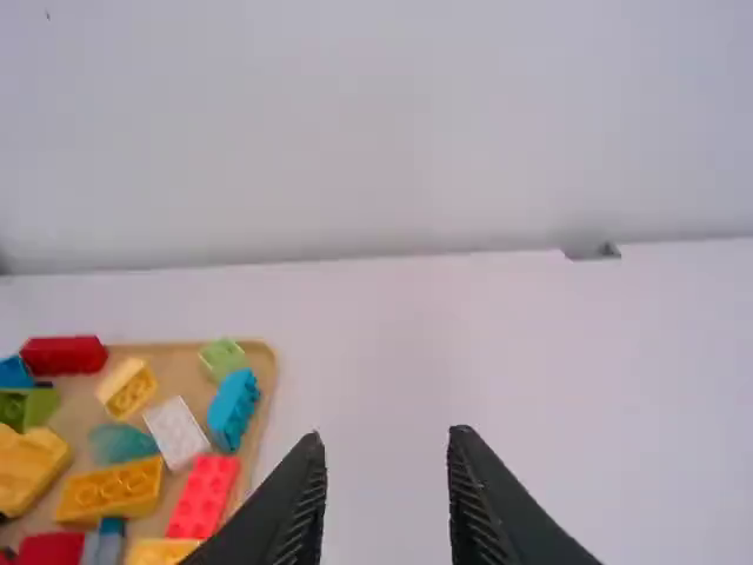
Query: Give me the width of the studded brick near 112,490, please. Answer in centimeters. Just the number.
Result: 3.3
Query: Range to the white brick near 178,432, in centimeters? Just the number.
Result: 35.7
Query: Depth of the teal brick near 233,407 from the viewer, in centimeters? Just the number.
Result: 35.2
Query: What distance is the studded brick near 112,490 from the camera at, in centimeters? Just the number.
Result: 31.0
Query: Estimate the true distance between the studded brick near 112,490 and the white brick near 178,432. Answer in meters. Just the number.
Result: 0.058
